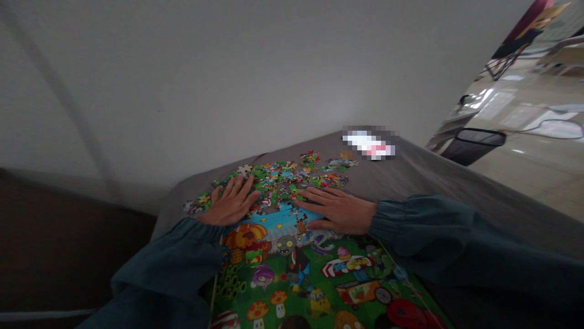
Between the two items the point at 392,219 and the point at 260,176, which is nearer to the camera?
the point at 392,219

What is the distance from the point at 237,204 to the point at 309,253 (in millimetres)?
181

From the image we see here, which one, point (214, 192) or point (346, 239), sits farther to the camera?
point (214, 192)

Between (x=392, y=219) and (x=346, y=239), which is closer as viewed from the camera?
(x=392, y=219)

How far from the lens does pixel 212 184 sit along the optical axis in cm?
40.6

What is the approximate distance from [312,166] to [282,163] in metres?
0.091

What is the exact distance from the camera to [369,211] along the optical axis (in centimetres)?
21.9

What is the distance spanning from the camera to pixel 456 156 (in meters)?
1.069

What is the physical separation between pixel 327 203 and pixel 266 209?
13.9 centimetres

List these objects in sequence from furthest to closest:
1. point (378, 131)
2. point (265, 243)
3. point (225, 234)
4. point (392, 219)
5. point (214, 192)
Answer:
point (378, 131)
point (214, 192)
point (225, 234)
point (265, 243)
point (392, 219)

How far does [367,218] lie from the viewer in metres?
0.210

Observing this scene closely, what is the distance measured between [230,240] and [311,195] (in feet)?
0.629

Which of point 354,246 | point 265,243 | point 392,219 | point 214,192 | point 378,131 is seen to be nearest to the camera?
point 392,219

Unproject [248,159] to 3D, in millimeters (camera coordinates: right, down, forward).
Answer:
(-153, -23, 467)

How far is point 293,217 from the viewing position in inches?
11.70

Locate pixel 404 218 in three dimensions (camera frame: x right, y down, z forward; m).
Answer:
(0.137, 0.090, 0.186)

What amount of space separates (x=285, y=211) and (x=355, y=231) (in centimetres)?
14.6

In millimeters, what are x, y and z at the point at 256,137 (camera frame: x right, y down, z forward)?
(-134, -126, 493)

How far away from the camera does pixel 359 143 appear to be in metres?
0.438

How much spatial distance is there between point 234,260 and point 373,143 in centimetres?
47.4

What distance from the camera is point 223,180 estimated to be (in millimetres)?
414

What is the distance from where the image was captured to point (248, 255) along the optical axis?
25.4 cm

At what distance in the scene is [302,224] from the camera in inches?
11.16
